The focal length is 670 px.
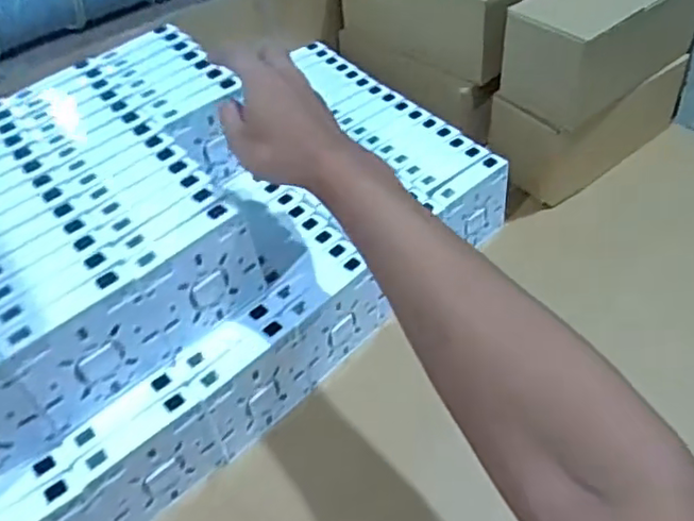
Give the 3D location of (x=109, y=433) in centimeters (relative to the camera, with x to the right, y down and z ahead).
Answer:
(-15.9, 11.6, 46.6)

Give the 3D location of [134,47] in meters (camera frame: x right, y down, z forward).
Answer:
(-0.208, -0.210, 0.655)

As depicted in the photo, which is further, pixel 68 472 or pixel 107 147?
pixel 107 147

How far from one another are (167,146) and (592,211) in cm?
42.6

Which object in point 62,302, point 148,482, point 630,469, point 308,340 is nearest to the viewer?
point 630,469

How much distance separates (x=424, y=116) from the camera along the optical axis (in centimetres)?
68.6

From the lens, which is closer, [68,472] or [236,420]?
[68,472]

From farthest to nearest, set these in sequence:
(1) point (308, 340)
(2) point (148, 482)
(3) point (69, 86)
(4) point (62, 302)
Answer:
(3) point (69, 86), (1) point (308, 340), (2) point (148, 482), (4) point (62, 302)

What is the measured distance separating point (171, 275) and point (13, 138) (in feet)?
0.70

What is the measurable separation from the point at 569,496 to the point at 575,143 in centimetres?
46.1

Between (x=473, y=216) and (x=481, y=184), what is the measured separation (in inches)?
1.38

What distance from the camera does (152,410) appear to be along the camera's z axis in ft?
1.55

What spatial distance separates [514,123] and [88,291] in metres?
0.45

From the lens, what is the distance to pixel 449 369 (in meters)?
0.35

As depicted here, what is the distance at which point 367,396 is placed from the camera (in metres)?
0.57

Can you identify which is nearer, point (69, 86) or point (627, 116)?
point (69, 86)

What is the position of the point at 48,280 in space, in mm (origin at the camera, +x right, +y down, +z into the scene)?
(-193, 12, 444)

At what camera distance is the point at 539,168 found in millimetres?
680

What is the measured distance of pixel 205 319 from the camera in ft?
1.66

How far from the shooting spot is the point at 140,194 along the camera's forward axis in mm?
501

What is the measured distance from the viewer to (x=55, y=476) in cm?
44.5

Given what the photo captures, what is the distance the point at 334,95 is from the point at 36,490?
0.47 meters

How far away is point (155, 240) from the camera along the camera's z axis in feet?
1.53
